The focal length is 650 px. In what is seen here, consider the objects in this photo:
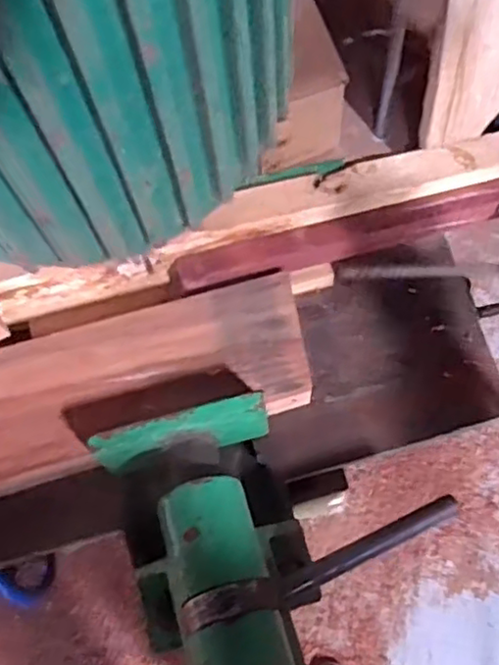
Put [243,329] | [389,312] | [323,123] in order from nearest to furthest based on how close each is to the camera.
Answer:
[243,329], [389,312], [323,123]

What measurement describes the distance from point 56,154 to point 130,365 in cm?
27.4

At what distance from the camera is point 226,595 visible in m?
0.375

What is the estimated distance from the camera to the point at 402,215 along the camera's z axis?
526 millimetres

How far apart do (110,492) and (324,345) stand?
0.211 meters

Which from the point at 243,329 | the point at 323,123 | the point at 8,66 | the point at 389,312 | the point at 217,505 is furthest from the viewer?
the point at 323,123

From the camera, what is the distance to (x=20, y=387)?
497mm

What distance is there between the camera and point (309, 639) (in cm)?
121.9

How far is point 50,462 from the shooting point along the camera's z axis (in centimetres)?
47.1

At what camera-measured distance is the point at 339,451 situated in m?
0.517

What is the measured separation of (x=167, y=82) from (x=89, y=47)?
30 mm

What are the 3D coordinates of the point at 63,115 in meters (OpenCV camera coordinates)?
(-0.055, -0.063, 0.219)

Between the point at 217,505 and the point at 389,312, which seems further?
the point at 389,312

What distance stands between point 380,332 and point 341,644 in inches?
35.29

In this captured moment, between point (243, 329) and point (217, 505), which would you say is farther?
point (243, 329)

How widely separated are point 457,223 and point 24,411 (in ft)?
1.202

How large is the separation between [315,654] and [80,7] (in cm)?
125.5

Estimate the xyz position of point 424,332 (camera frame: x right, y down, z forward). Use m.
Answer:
(0.149, 0.003, 0.545)

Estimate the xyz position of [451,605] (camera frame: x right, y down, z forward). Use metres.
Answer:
(0.406, 0.552, 1.212)

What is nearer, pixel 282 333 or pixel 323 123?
pixel 282 333

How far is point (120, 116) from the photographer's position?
0.228 metres

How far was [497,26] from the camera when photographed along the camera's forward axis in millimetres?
1301

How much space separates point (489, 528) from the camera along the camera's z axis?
1.299m
